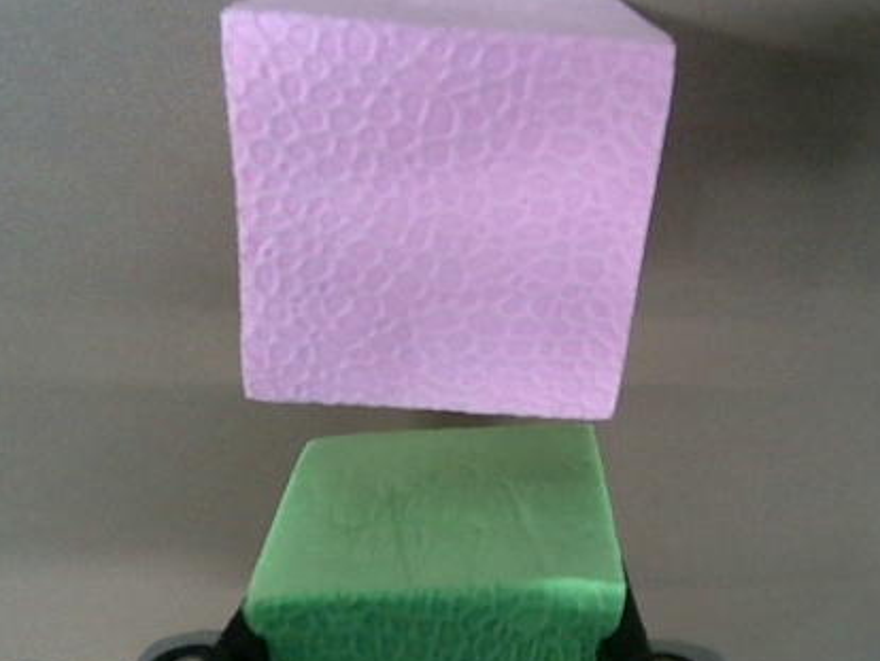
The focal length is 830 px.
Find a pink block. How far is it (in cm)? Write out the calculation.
Position in the image: (447, 141)
Edges: (237, 182), (649, 207)
Size in pixels = √((649 − 237)² + (207 − 182)²) = 413 px
True size ≈ 5.5 cm
Depth = focal length × true size ÷ size in pixels = 830 × 5.5 ÷ 413 = 11.1 cm
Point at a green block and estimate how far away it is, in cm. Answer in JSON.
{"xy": [438, 587], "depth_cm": 12.0}
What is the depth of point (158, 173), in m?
0.175
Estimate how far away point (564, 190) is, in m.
0.111
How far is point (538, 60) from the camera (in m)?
0.103
